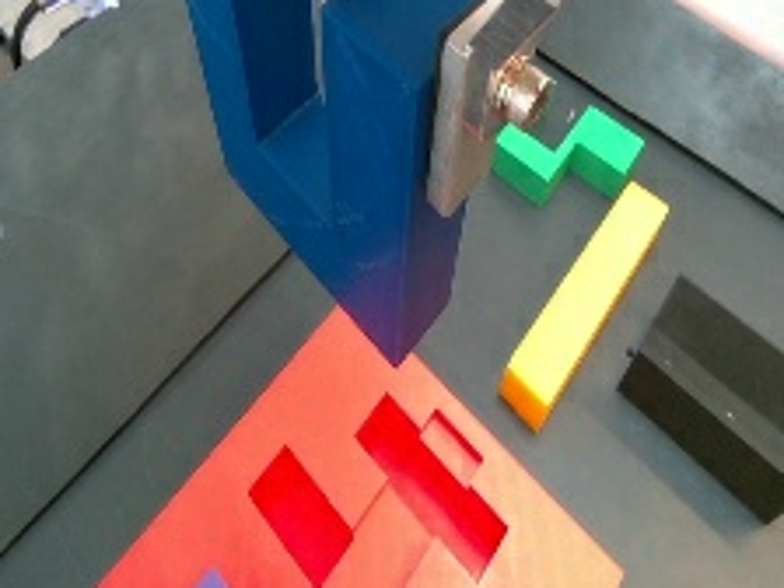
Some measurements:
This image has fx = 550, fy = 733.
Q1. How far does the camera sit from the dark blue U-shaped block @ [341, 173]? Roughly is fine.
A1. 17 centimeters

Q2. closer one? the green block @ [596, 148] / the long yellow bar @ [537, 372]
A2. the long yellow bar

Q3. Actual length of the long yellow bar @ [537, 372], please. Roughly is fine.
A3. 20 centimeters

